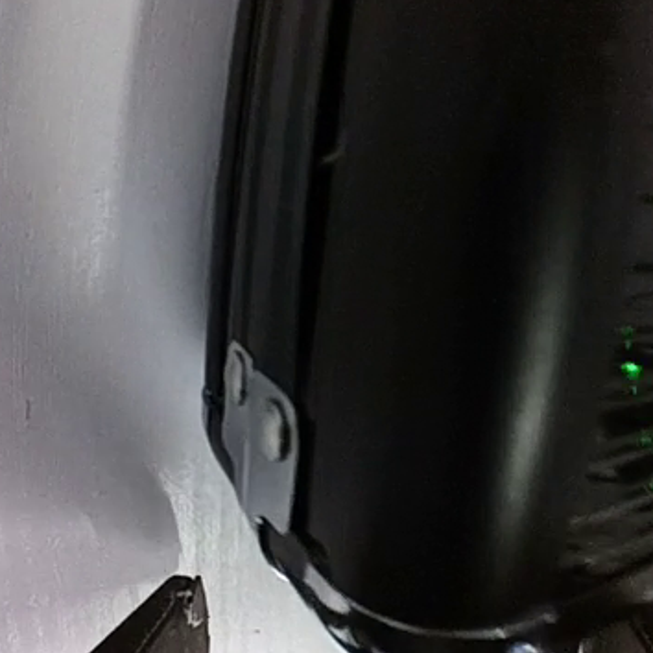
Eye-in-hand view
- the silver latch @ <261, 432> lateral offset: Left by 13 mm
